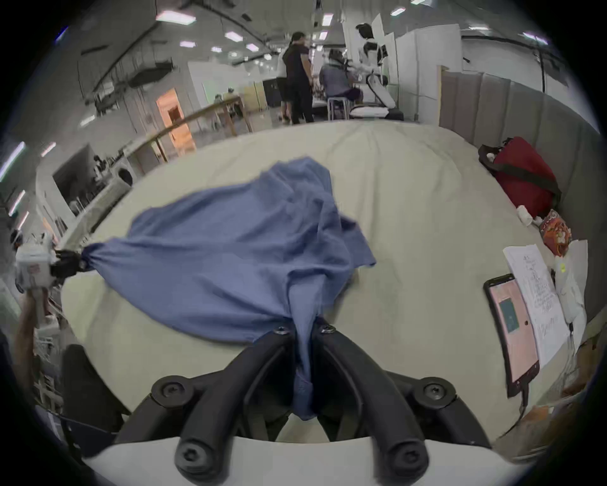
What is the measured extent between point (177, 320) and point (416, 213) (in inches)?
15.14

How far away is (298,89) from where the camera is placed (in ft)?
6.609

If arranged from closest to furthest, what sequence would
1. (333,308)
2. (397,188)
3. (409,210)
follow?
(333,308)
(409,210)
(397,188)

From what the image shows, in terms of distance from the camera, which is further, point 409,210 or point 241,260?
point 409,210

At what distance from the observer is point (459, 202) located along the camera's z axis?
0.834ft

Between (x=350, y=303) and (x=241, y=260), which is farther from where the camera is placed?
(x=241, y=260)

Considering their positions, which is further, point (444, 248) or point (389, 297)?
point (444, 248)

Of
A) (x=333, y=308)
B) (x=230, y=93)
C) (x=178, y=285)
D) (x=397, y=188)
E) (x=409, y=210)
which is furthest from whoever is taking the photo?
(x=230, y=93)

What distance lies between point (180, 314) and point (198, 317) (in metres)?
0.035

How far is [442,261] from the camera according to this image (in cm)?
19.0

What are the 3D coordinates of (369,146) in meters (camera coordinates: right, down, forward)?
(0.199, -0.294, 0.468)

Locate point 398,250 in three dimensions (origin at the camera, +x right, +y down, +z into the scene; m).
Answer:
(0.124, 0.009, 0.215)

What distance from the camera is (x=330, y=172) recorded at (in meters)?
0.372

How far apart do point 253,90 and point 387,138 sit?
7.744 m

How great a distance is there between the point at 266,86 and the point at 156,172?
7367 millimetres

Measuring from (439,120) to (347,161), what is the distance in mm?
818

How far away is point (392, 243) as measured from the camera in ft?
0.732

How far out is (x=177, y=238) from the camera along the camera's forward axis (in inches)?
11.72

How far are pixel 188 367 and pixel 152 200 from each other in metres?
0.668

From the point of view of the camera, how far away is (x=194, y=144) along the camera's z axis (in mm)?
4418

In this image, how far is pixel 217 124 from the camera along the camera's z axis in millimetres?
5168

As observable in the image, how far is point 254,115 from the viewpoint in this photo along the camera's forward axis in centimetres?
520.6

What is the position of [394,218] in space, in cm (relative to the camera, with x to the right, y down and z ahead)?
(14.0, -3.8, 25.2)
